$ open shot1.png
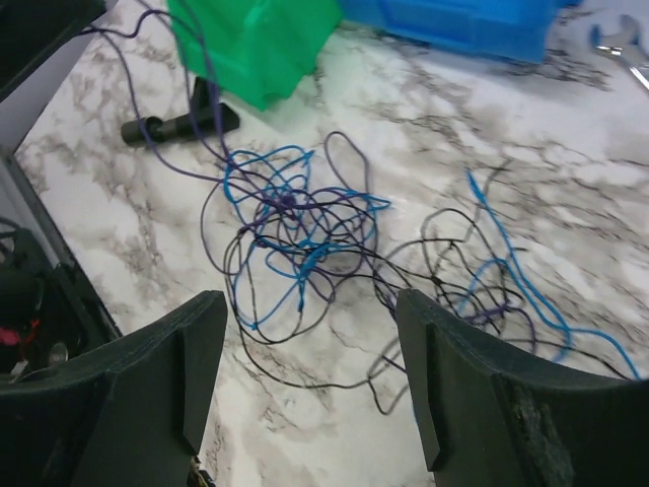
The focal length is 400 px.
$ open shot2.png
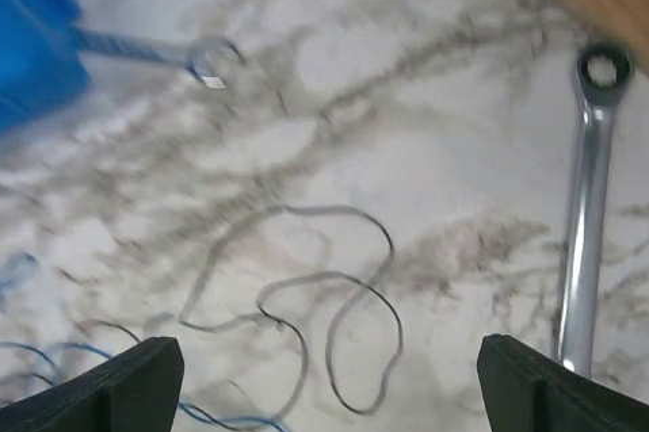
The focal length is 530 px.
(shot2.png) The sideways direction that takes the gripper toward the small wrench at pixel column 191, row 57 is left.
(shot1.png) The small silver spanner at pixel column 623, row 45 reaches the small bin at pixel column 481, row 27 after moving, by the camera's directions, 88 mm left, 8 mm up and 6 mm back.
